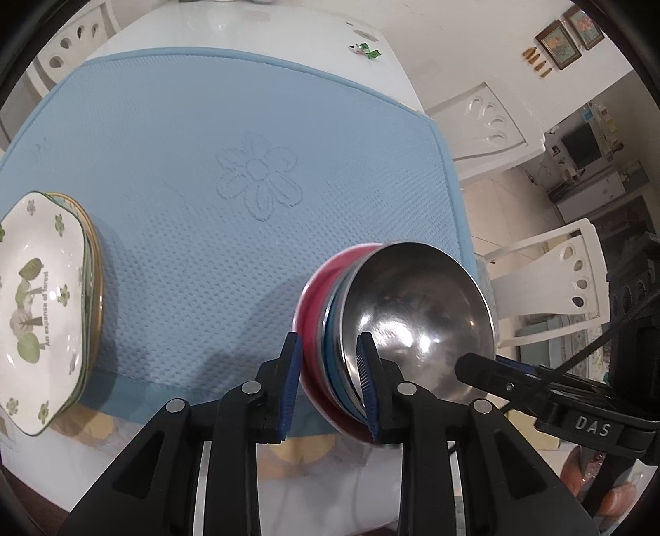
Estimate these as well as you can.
Which is nearer to us in this shot, pixel <282, 264> or pixel <205, 331>?
Answer:
Pixel <205, 331>
By how much does the camera's distance to pixel <517, 327> exceed its distance to pixel <299, 197>, in mm? No need to be exact.
Answer:
1376 mm
Pixel <204, 418> or pixel <436, 231>, which one's closer?
Answer:
Pixel <204, 418>
What is the depth value of pixel <383, 219>, in mm? No need to be exact.
Answer:
268 mm
